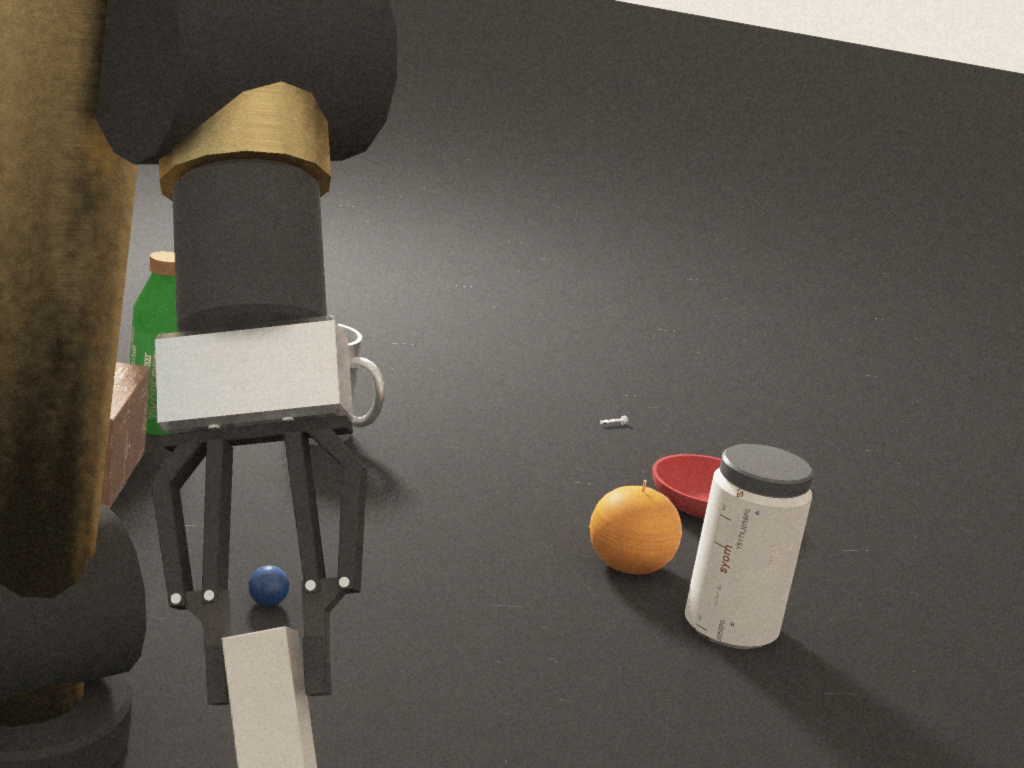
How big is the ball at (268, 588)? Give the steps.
Physical size ≈ 3.0 cm
Edge pixels: (268, 566), (268, 606)
Apparent size = 606 - 566 = 40 px
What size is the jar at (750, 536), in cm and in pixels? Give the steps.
Physical size ≈ 15.8 cm
Edge pixels: (725, 645), (772, 447)
Apparent size = √((772 - 725)² + (645 - 447)²) = 204 px
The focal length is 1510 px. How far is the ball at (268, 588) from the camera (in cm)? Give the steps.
Depth = focal length · physical size / apparent size = 1510 · 3.0 / 40 = 113.2 cm
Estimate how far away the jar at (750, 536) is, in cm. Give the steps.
Depth = focal length · physical size / apparent size = 1510 · 15.8 / 204 = 117.0 cm
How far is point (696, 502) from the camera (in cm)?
136.3
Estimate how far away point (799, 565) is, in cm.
133.4
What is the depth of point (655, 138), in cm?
313.4
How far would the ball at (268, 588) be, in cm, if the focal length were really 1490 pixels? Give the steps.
Depth = focal length · physical size / apparent size = 1490 · 3.0 / 40 = 111.8 cm
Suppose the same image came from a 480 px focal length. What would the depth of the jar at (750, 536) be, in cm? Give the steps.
Depth = focal length · physical size / apparent size = 480 · 15.8 / 204 = 37.2 cm
